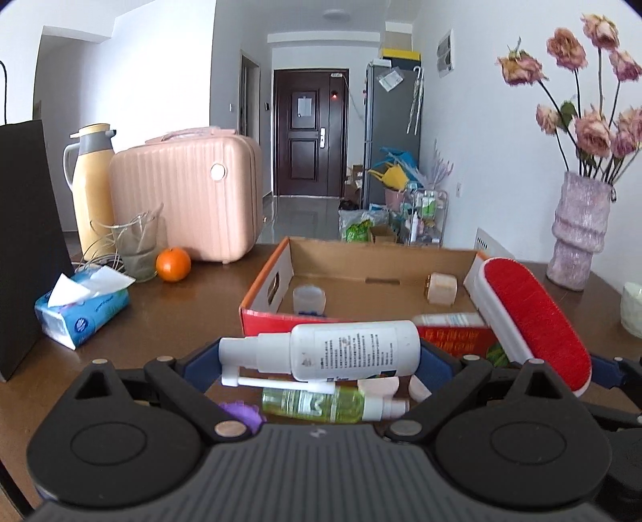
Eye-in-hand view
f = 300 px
> What's the distance from my viewpoint to the green spray bottle at (313, 406) (inches)? A rough figure will do.
9
> How far is the white bottle at (341, 349) from me, looking through this camera (inches)? A rough figure will do.
5
> depth of the point at (376, 141)
Answer in inches. A rough figure will do.
111
> In this picture, how far from the camera is the point at (146, 124) (inches)? A rough figure will do.
94
> Estimate, in the real 3D scene, the distance from the green spray bottle at (313, 406) to the white bottle at (341, 349). Answer in inches. A rough figure will do.
5
> How much distance lies between the point at (256, 154) and the point at (84, 245), point to point (inches)? A rough figure will do.
18
> Estimate the camera's range to the point at (208, 246). Answer in inches. A rough figure will do.
21
> What is the distance between the point at (326, 147) and the point at (376, 141), measured point to point (inches)? A rough figure will do.
71
